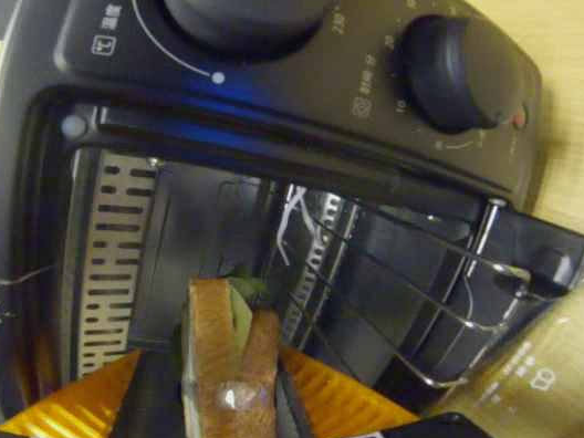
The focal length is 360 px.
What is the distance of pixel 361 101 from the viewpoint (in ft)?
0.248

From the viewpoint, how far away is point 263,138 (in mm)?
75

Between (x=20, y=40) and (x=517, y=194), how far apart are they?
14.6 cm

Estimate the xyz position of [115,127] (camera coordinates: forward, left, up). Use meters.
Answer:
(0.062, 0.034, 0.021)

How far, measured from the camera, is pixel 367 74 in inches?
2.92

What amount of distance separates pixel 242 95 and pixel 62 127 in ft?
0.120

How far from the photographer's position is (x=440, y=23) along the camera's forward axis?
0.071m

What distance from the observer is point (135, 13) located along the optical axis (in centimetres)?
5.3

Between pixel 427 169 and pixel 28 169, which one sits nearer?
pixel 28 169

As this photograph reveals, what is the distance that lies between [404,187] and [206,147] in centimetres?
5.3

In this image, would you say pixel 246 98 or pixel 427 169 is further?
pixel 427 169

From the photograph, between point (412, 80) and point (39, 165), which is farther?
point (412, 80)

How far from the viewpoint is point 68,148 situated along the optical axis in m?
0.061

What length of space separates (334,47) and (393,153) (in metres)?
0.031

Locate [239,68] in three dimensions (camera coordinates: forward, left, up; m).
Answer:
(0.064, 0.009, 0.034)

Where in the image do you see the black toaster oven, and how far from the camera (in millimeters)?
[266,83], 67 millimeters

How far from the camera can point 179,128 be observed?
67mm

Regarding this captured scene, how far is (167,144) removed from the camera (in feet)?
0.223
